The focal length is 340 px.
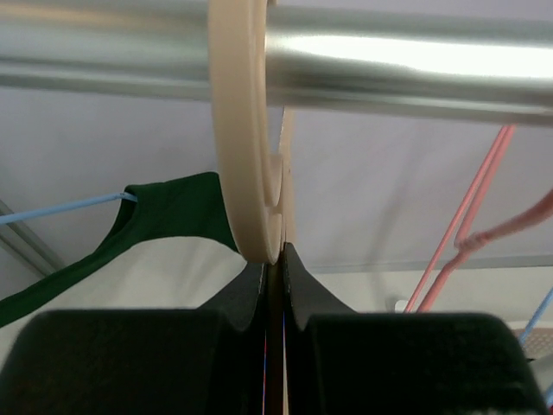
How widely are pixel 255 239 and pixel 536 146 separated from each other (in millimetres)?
498

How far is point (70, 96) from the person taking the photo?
0.340m

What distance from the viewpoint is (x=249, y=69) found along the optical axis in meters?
0.057

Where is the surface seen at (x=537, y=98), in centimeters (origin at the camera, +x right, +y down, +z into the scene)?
(5.3, -2.3, 6.9)

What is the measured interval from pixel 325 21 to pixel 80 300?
276mm

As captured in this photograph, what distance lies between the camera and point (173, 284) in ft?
1.030

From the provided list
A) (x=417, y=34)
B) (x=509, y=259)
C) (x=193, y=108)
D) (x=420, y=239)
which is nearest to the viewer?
(x=417, y=34)

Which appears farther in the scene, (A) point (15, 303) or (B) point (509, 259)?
(B) point (509, 259)

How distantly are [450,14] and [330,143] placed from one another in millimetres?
173

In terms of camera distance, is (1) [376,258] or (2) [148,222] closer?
(2) [148,222]

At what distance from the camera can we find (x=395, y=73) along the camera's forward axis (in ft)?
0.223

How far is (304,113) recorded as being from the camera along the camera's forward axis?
14.80 inches

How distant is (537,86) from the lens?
0.221ft

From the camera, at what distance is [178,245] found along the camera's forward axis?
0.289 m

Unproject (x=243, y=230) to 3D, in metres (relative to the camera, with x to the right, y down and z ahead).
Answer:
(-0.008, 0.005, 0.076)

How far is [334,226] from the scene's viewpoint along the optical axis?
0.550 meters

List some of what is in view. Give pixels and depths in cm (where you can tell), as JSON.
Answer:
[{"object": "silver rail", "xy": [397, 60], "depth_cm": 6.7}, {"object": "blue hanger", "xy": [60, 207]}, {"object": "beige hanger", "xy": [246, 156]}, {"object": "green shirt", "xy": [168, 207], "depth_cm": 26.2}]

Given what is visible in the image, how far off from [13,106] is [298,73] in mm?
402
